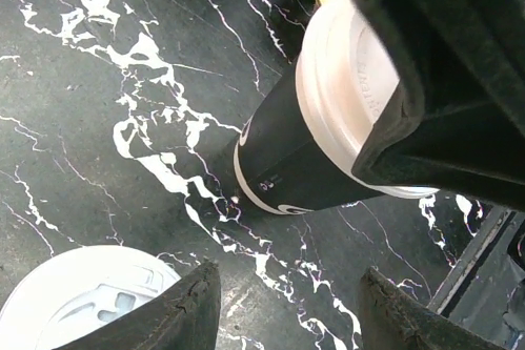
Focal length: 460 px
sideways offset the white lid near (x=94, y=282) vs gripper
8.6 cm to the left
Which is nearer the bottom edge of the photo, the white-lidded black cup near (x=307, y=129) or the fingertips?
the fingertips
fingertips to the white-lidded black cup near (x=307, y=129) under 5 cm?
no
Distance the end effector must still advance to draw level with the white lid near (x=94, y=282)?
approximately 2.5 cm
